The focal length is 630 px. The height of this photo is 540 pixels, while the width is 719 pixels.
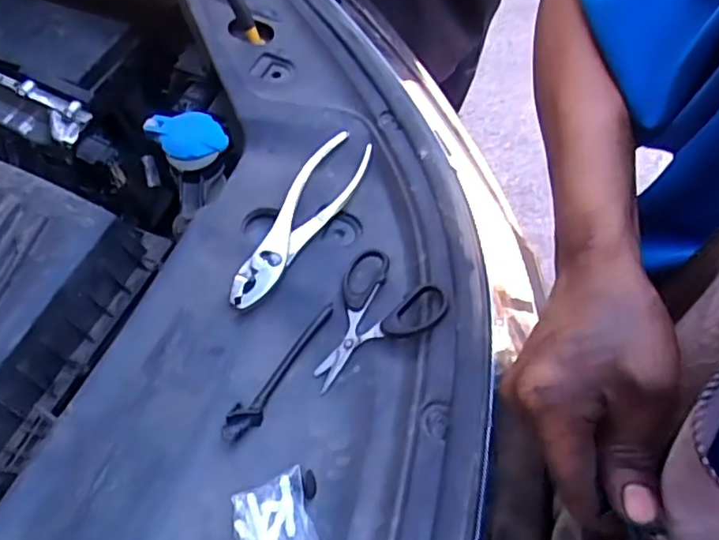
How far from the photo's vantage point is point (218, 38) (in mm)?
618

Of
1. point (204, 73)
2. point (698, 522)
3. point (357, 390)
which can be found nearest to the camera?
point (698, 522)

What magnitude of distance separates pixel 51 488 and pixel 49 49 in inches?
20.99

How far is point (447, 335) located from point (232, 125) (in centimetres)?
27.6

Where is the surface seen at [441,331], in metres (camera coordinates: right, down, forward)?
(0.057, 0.043, 0.462)

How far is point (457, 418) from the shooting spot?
0.43 m

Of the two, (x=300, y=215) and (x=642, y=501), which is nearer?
(x=642, y=501)

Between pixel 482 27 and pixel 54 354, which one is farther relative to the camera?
pixel 482 27

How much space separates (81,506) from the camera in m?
0.39

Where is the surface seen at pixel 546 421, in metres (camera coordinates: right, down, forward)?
(0.082, 0.066, 0.297)

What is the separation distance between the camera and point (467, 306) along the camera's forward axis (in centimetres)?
46.8

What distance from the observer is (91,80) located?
0.70 meters

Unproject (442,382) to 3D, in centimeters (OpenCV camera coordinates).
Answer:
(5.5, 7.5, 44.4)

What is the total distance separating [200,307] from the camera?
1.578 ft

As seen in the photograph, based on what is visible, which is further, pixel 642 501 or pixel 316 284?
pixel 316 284

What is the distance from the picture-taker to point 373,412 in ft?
1.46

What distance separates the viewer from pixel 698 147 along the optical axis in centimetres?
32.9

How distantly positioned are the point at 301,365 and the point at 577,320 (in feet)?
0.70

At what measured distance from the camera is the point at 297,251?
500mm

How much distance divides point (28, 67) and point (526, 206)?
141.6 cm

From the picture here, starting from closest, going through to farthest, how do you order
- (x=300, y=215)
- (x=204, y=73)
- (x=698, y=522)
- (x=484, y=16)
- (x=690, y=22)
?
1. (x=698, y=522)
2. (x=690, y=22)
3. (x=300, y=215)
4. (x=204, y=73)
5. (x=484, y=16)

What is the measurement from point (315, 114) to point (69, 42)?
1.192 ft

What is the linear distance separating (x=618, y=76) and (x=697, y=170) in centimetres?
7.2
